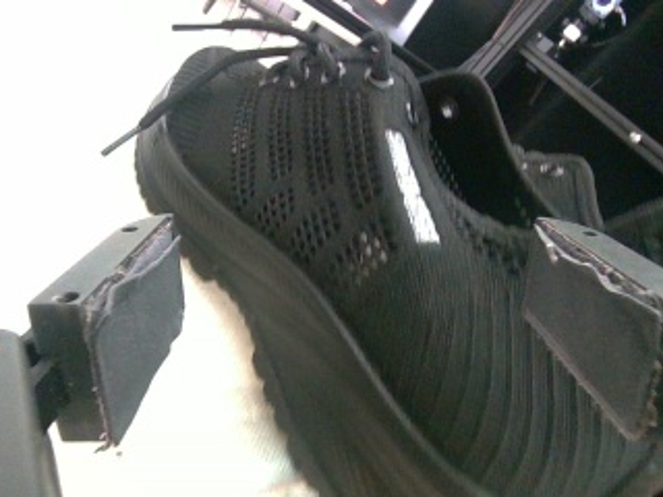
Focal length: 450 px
pixel 104,396 distance to camera: 7.3cm
pixel 570,133 distance from lens: 114.7cm
camera-to-pixel 448,25 distance: 123.4cm
viewer distance to pixel 645,160: 107.7cm
depth of pixel 512,104: 121.3cm
camera range to pixel 558,117: 115.6cm
pixel 512,104 → pixel 645,160 length: 34.5cm
Euclidean pixel 448,25–pixel 442,25: 1.7cm
